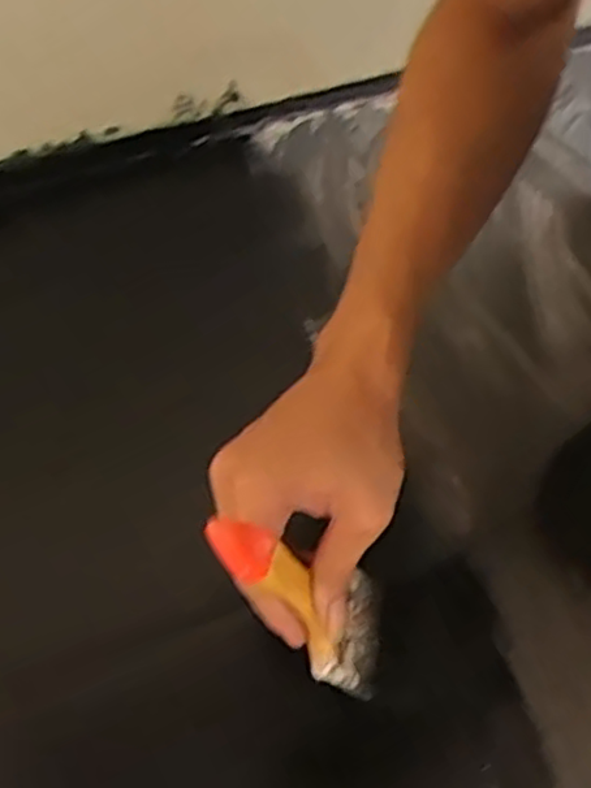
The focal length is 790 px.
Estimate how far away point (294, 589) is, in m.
0.373
